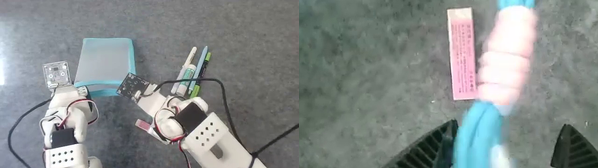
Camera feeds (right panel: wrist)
breadth of the eraser located at (462, 54) = 1.6 centimetres
depth at the eraser located at (462, 54) = 19.2 centimetres
approx. length of the eraser located at (462, 54) = 5.9 centimetres
